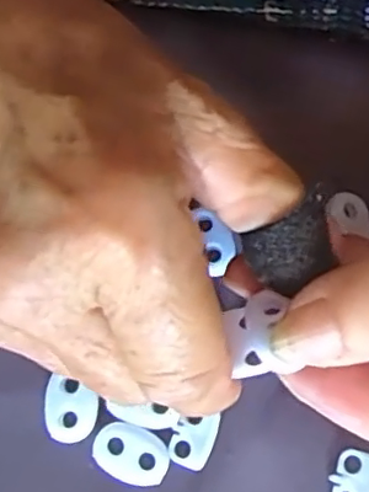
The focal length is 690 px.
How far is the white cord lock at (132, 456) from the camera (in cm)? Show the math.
Edge pixels: (95, 436), (167, 471)
Physical size ≈ 2.3 cm
Apparent size = √((167 - 95)² + (471 - 436)²) = 80 px
Distance from the camera = focal length × physical size / apparent size = 690 × 2.3 / 80 = 19.8 cm
